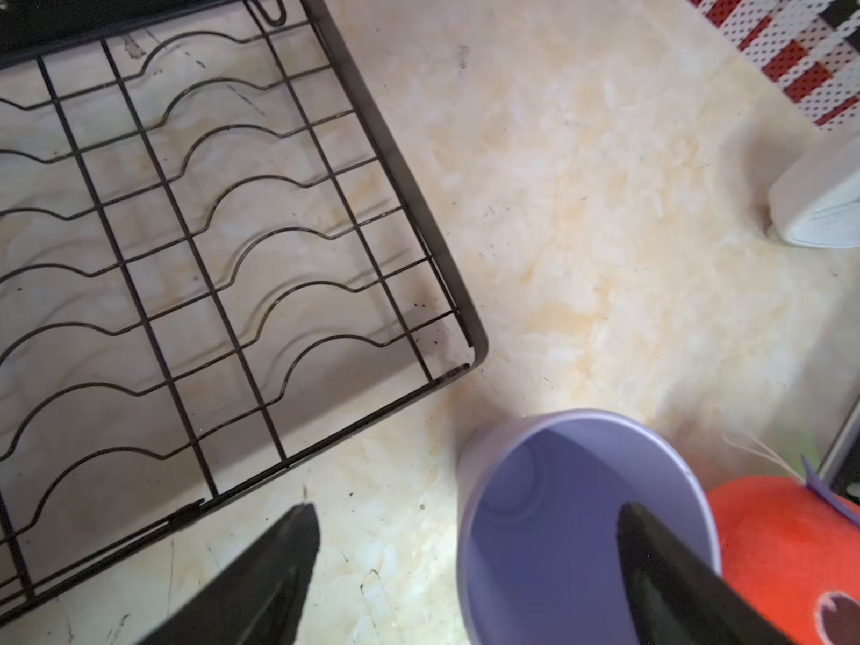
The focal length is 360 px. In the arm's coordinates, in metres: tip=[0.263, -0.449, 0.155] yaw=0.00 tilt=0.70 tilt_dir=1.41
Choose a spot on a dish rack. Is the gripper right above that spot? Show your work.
Dish rack: pixel (206, 294)
Where the gripper would land: (436, 453)
Error right in the image: about -0.138 m
Error up in the image: about 0.090 m
Image right, in the arm's axes = (cos(yaw), sin(yaw)) = (cos(0.00), sin(0.00)) = (1.000, 0.000)
Image up, in the arm's axes = (-sin(yaw), cos(yaw)) = (0.000, 1.000)
Move = error right * image right + error up * image up = -0.138 * (1.000, 0.000) + 0.090 * (0.000, 1.000) = (-0.138, 0.090) m
Target = tip + move = (0.263, -0.449) + (-0.138, 0.090) = (0.125, -0.359) m
Distance to move = sqrt((-0.138)^2 + 0.090^2) = 0.165 m
Lined up (within 0.02 m)? 0.165 >= 0.02, so no
